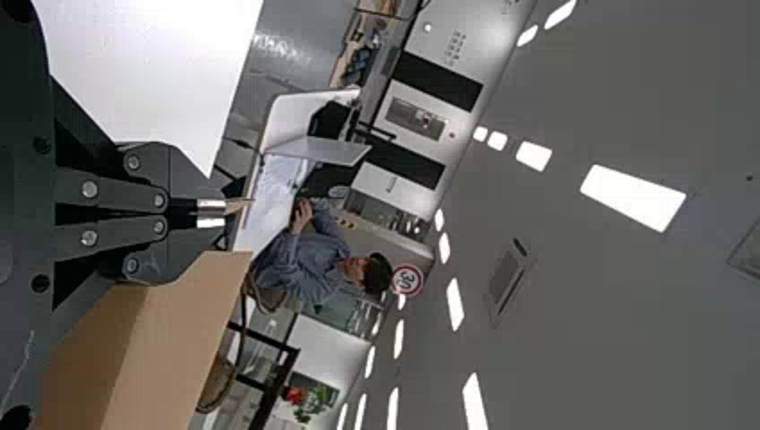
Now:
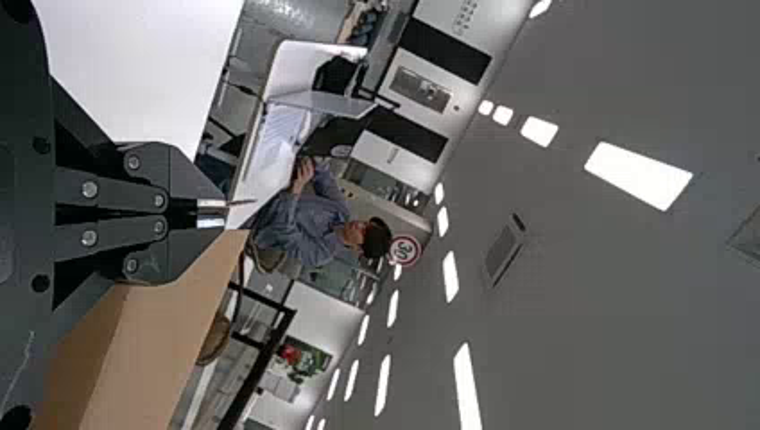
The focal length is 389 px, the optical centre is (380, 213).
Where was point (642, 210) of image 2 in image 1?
[640, 232]
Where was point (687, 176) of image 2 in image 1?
[681, 197]
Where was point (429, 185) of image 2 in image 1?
[429, 212]
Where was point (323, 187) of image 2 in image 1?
[323, 224]
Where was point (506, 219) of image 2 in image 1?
[507, 244]
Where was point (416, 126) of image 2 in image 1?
[413, 154]
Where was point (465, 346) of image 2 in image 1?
[473, 377]
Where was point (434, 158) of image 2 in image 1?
[433, 185]
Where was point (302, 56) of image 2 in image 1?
[296, 106]
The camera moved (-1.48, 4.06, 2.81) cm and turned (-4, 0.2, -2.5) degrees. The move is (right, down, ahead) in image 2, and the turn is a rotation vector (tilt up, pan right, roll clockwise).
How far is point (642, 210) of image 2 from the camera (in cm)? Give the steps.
Same point in image 1: (640, 232)
Lens distortion: small
With the camera's turn undone = (640, 232) rotated by (4, -0.2, 2.5) degrees = (637, 216)
Shift in y = 216 - 210 = 6 px, too small to triangulate
Estimated depth ≈ 259.7 cm
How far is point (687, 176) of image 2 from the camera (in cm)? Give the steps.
Same point in image 1: (681, 197)
Lens distortion: small
With the camera's turn undone = (681, 197) rotated by (4, -0.2, 2.5) degrees = (681, 183)
Shift in y = 183 - 176 = 7 px, too small to triangulate
Estimated depth ≈ 234.1 cm
